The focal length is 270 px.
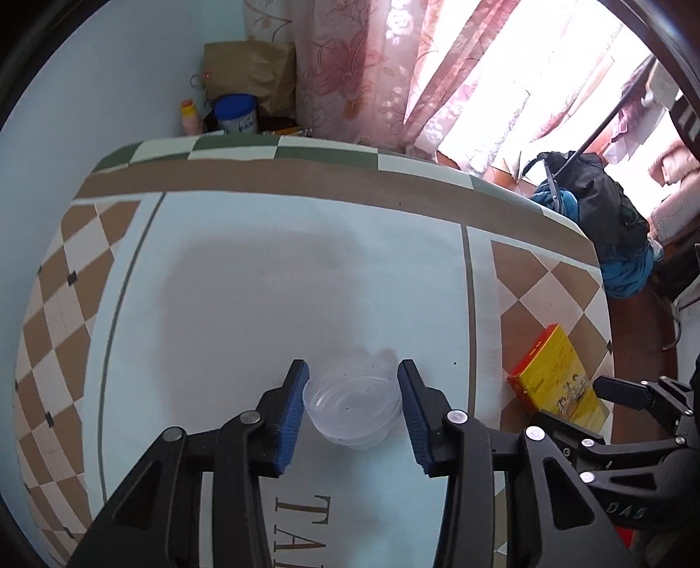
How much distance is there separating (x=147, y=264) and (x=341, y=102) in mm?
646

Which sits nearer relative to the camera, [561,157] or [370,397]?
[370,397]

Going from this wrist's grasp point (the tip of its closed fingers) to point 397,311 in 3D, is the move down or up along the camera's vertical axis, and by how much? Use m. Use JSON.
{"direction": "up", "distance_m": 0.027}

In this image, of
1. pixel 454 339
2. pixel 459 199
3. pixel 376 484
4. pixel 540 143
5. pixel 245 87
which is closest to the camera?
pixel 376 484

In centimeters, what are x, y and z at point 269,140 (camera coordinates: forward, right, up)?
(16.6, -6.0, 11.4)

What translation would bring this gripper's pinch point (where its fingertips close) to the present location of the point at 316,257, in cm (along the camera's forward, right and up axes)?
(0.5, -1.8, 5.4)

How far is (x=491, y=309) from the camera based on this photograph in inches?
5.37

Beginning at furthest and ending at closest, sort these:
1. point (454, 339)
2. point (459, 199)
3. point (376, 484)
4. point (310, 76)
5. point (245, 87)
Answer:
point (245, 87) > point (310, 76) > point (459, 199) > point (454, 339) > point (376, 484)

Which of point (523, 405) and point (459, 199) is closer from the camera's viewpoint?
point (523, 405)

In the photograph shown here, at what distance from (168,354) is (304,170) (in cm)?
13.4

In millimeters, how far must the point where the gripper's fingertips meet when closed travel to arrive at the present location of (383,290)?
40

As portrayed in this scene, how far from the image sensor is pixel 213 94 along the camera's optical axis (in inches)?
23.27

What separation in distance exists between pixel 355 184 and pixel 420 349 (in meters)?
0.105

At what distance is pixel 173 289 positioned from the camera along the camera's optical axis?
11.9 cm

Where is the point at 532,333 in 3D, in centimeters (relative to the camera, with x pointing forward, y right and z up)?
(13.5, 11.0, -2.3)

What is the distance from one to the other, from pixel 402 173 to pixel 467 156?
750mm

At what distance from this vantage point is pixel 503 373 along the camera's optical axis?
0.120 m

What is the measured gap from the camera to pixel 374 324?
126mm

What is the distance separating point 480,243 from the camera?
0.501 ft

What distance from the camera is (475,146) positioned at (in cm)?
67.1

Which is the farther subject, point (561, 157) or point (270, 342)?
point (561, 157)

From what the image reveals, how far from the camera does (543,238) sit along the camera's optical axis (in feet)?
0.543

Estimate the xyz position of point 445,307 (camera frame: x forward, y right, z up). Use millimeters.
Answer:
(134, 49, -6)

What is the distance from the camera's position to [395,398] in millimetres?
114

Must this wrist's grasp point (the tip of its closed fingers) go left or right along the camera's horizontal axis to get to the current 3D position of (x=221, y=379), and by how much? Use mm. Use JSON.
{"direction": "left", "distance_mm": 59}

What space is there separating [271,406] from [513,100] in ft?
2.668

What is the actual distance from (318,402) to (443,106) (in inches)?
29.82
